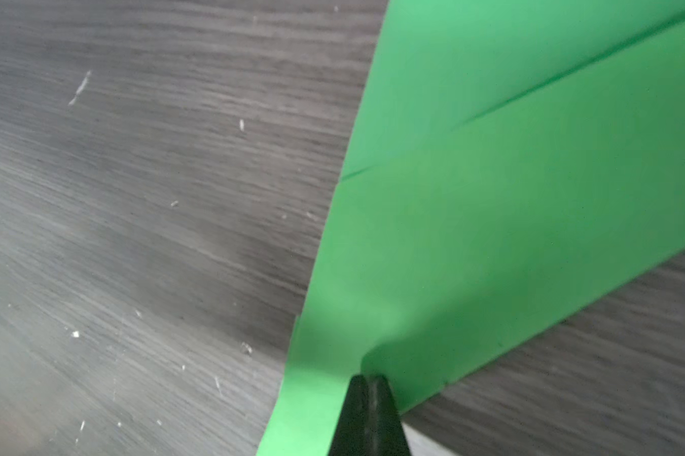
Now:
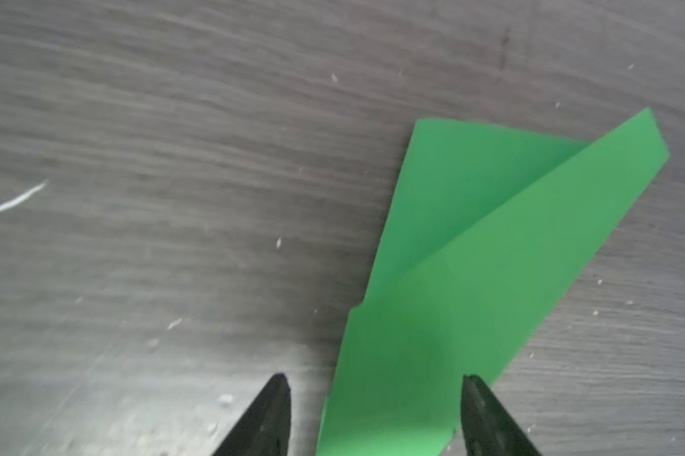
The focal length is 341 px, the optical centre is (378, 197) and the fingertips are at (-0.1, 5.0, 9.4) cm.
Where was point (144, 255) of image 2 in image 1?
[147, 133]
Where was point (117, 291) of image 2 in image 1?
[137, 165]
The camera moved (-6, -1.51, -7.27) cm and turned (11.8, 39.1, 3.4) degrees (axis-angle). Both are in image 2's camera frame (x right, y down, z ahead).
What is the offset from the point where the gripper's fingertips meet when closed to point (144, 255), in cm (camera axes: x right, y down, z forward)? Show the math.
Match in image 1: (147, 133)
Lens distortion: small
Corrected for the turn = (147, 133) rotated by (-11.8, -39.1, -3.4) degrees = (-726, 212)
Disparity in x = -726 − 144 = -870 px
Pixels from centre = -726 − 378 = -1104 px
Depth = (focal length × move right − pixels from centre × move ahead) / disparity = (341 × (-6) − (-1104) × (-7.27)) / (-870) = (-2046 − 8026.08) / (-870) = -10072.08 / (-870) = 11.6 cm
Right of the camera ≈ -7.9 cm
Down from the camera ≈ 1.8 cm
Offset = (right, down, depth) − fingertips = (-7.9, 1.8, 11.6) − (-0.1, 5.0, 9.4) = (-7.8, -3.2, 2.2) cm
Is that point where the fingertips would close? no
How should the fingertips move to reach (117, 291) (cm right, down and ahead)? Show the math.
Match in image 1: (137, 165)
Lens distortion: small
Corrected for the turn = (137, 165) rotated by (-11.8, -39.1, -3.4) degrees = (-855, 309)
Disparity in x = -855 − 117 = -972 px
Pixels from centre = -855 − 378 = -1233 px
Depth = (focal length × move right − pixels from centre × move ahead) / disparity = (341 × (-6) − (-1233) × (-7.27)) / (-972) = (-2046 − 8963.91) / (-972) = -11009.91 / (-972) = 11.3 cm
Right of the camera ≈ -8.6 cm
Down from the camera ≈ 2.9 cm
Offset = (right, down, depth) − fingertips = (-8.6, 2.9, 11.3) − (-0.1, 5.0, 9.4) = (-8.5, -2.1, 1.9) cm
Is that point where the fingertips would close? no
